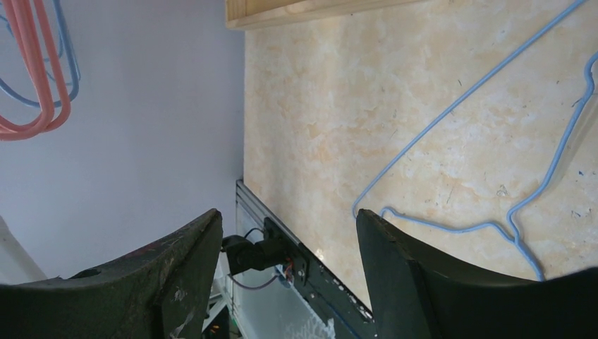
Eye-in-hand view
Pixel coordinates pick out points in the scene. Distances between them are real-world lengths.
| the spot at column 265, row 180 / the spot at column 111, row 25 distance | 478 millimetres |
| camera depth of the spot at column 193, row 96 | 785 millimetres |
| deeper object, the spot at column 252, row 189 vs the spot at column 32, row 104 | The spot at column 252, row 189 |
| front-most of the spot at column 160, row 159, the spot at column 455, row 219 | The spot at column 455, row 219 |
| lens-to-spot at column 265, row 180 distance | 765 millimetres |
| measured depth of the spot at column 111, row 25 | 647 millimetres |
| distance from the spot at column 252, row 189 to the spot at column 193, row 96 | 289 millimetres |
